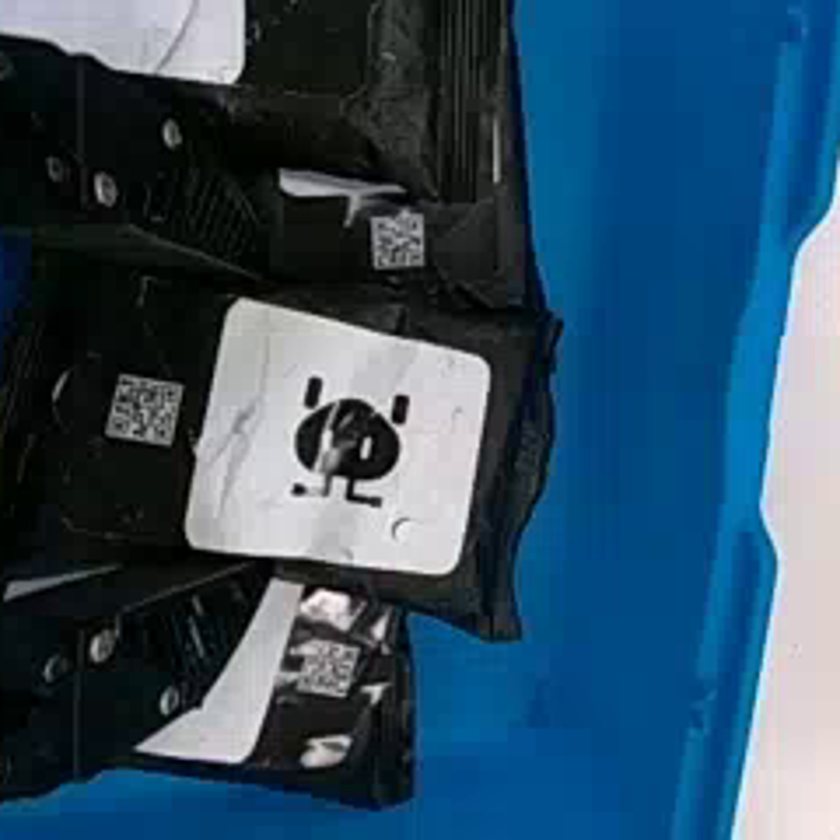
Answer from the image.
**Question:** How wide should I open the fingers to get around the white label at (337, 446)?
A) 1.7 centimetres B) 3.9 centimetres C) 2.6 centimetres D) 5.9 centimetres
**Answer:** D

